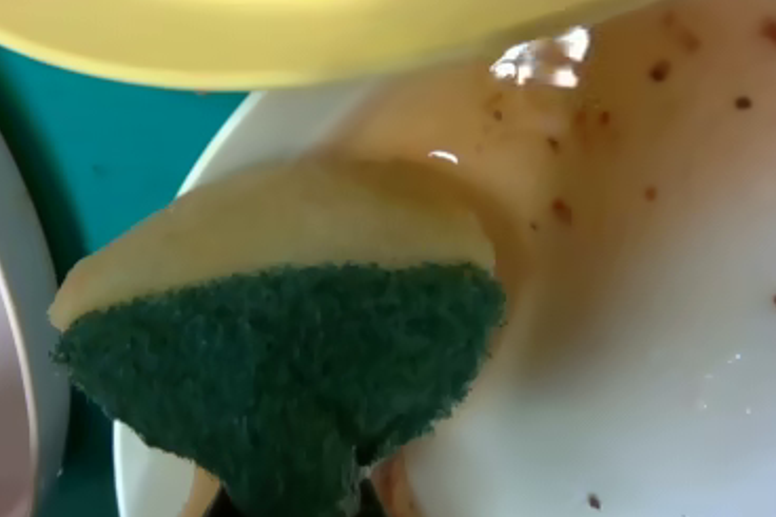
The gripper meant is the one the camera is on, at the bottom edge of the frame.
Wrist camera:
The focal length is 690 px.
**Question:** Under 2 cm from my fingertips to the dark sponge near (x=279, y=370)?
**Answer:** nope

